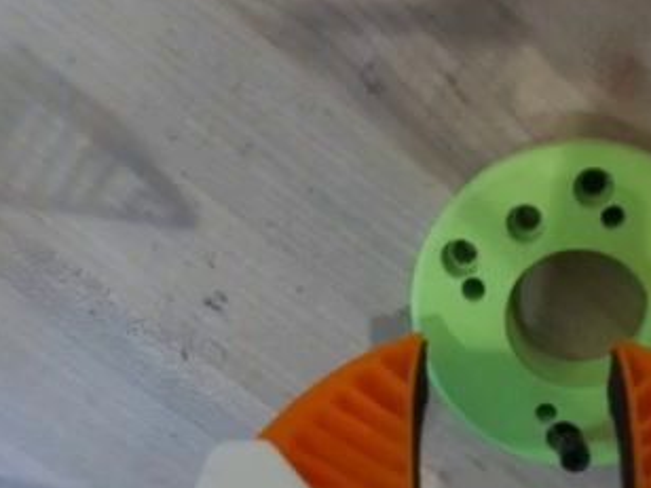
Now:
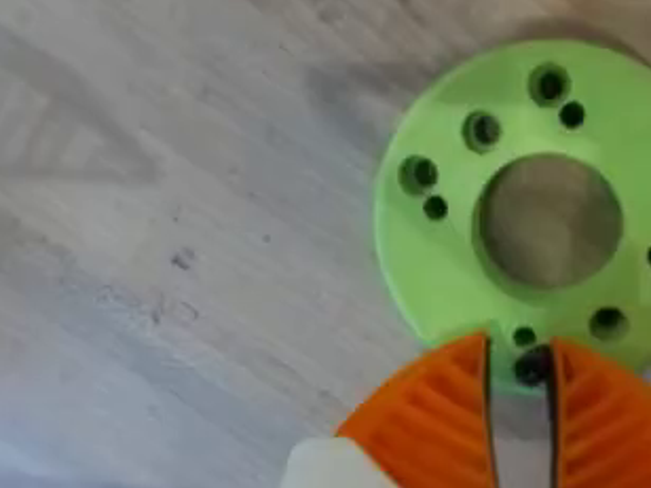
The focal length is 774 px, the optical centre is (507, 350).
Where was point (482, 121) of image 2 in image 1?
[525, 213]
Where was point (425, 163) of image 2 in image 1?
[466, 244]
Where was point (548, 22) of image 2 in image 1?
[592, 115]
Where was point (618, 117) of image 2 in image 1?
out of view
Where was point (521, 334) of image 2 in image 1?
[543, 409]
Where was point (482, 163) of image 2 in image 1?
[522, 252]
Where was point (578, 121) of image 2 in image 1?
[617, 222]
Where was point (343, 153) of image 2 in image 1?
[381, 216]
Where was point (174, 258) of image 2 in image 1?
[207, 300]
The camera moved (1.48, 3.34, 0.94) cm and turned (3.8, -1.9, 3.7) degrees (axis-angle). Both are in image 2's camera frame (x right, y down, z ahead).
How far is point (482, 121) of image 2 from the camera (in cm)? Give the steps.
Match in image 1: (525, 213)
Lens distortion: small
Corrected for the turn = (525, 213) rotated by (-3.8, 1.9, -3.7) degrees = (543, 264)
Disparity in y = 264 - 121 = 143 px
Pixels from centre = 264 - 350 = -86 px
Depth = (focal length * move down - pixels from centre * move ahead) / disparity = (774 * 3.34 - (-86) * 0.94) / 143 = (2585.16 - (-80.84)) / 143 = 2666 / 143 = 18.6 cm
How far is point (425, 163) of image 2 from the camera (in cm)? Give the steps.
Match in image 1: (466, 244)
Lens distortion: small
Corrected for the turn = (466, 244) rotated by (-3.8, 1.9, -3.7) degrees = (487, 298)
Disparity in y = 298 - 163 = 135 px
Pixels from centre = 298 - 350 = -52 px
Depth = (focal length * move down - pixels from centre * move ahead) / disparity = (774 * 3.34 - (-52) * 0.94) / 135 = (2585.16 - (-48.88)) / 135 = 2634.04 / 135 = 19.5 cm
